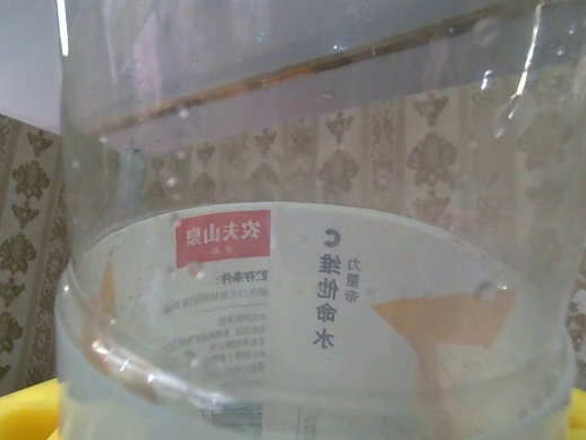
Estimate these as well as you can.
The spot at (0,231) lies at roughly 72.7 cm from the camera.
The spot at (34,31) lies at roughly 223.5 cm from the camera.
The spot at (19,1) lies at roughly 202.1 cm from the camera.
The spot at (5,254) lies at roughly 73.2 cm from the camera.
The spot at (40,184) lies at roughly 78.7 cm from the camera.
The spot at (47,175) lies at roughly 80.0 cm from the camera.
